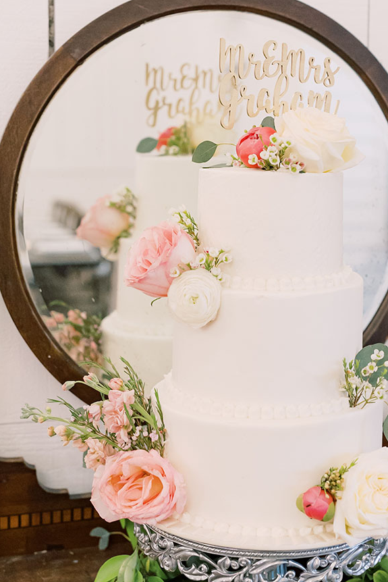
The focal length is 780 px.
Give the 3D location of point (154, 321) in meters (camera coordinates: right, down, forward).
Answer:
(-0.06, 0.05, 1.30)

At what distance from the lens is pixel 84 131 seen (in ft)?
4.11

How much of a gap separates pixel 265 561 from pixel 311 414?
19cm

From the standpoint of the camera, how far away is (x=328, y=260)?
1.01 metres

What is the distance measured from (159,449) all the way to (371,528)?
11.5 inches

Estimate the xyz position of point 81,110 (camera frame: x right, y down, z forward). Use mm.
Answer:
(-176, -284, 1247)

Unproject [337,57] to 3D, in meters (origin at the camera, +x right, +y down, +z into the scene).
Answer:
(0.25, -0.40, 1.35)

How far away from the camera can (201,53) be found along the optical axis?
129 centimetres

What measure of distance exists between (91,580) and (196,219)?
1.97 ft

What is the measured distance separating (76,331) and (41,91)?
1.25ft

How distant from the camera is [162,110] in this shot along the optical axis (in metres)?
1.28

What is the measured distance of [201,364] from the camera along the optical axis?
1000 mm

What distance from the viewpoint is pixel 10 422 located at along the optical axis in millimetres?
1323

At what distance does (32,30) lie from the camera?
1.26 m

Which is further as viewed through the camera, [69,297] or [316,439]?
[69,297]

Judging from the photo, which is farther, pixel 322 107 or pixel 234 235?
pixel 322 107

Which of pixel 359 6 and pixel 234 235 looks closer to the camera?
pixel 234 235

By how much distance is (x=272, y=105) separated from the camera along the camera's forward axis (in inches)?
46.3

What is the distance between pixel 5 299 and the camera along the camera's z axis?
1.25 m

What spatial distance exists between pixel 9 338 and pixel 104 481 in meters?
0.42

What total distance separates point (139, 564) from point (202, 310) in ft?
1.39
